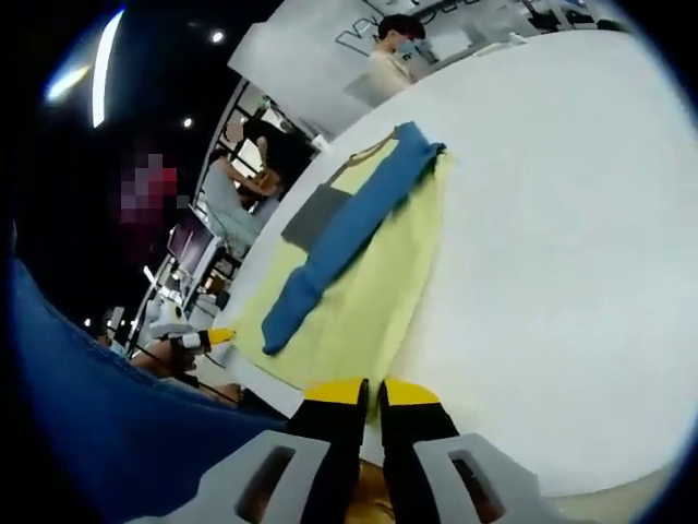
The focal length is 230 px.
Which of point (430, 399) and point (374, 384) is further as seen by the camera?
point (374, 384)

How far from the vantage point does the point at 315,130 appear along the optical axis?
2.380m

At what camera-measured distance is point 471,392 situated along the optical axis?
0.288ft

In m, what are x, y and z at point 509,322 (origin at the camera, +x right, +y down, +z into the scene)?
(0.072, 0.024, 0.094)

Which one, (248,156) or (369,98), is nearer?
(369,98)

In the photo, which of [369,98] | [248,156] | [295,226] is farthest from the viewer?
[248,156]

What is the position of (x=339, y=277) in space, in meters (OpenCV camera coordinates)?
(-0.021, 0.005, 0.226)

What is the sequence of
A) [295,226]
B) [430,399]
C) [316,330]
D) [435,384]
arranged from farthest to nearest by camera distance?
1. [295,226]
2. [316,330]
3. [435,384]
4. [430,399]

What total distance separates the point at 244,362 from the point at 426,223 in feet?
0.978

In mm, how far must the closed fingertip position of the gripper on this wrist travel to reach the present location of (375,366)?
5

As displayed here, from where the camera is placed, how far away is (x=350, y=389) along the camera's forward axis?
0.092 m

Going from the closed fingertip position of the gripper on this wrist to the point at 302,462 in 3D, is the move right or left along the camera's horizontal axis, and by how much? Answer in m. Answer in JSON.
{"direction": "left", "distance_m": 0.027}

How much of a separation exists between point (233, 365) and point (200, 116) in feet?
14.509

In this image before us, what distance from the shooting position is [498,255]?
11.8cm

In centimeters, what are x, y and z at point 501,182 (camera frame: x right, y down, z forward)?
(10.8, -6.9, 14.5)

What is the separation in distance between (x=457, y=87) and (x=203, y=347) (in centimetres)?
72.8

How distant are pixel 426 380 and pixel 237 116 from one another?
469.2 cm

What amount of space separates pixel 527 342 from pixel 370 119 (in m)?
0.956

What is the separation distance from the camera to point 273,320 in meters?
0.272

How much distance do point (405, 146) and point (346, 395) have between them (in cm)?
30.3

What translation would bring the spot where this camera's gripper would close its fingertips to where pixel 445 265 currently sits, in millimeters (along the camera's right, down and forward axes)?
(44, -60, 16)

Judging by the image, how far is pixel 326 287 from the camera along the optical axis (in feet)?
0.748

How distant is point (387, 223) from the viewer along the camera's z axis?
0.684ft

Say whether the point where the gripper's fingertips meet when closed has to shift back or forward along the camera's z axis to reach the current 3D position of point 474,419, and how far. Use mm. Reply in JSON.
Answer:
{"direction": "back", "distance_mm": 49}

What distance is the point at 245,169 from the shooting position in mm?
3988

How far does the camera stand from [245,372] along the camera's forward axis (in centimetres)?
26.5

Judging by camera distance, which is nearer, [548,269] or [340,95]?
[548,269]
